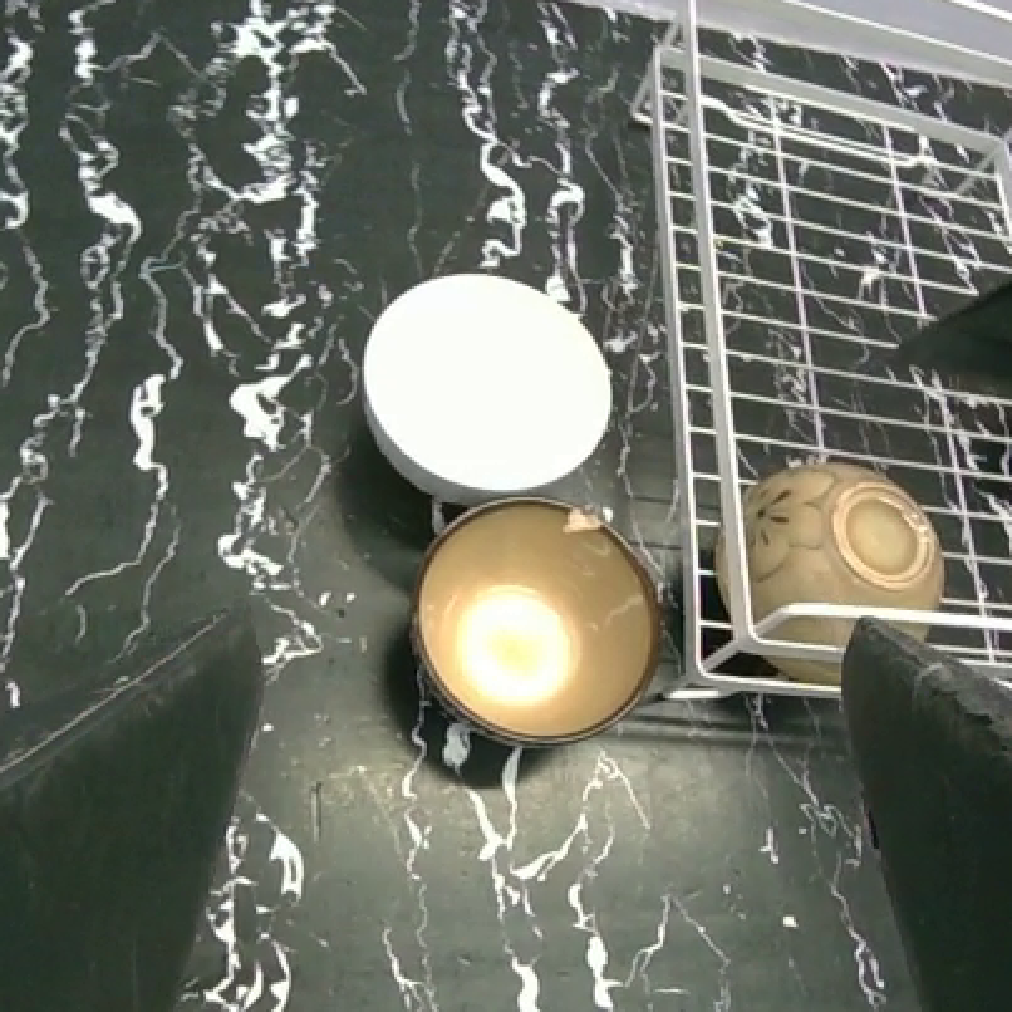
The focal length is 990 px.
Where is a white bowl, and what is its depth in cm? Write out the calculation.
Position in the image: (485, 382)
Edge pixels: (362, 389), (608, 389)
Size in the image = 608 - 362 = 246 px
Actual size ~ 11.7 cm
Distance from the camera = focal length * actual size / size in the image = 990 * 11.7 / 246 = 47.1 cm
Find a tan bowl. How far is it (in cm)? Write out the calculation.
Position in the image: (536, 631)
Edge pixels: (415, 605), (659, 638)
Size in the image = sqrt((659 - 415)**2 + (638 - 605)**2) = 246 px
Actual size ~ 10.9 cm
Distance from the camera = focal length * actual size / size in the image = 990 * 10.9 / 246 = 43.9 cm
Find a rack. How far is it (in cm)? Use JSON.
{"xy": [842, 199], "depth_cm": 67.8}
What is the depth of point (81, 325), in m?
0.487
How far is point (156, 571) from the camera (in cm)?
44.7
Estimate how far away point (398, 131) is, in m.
0.594
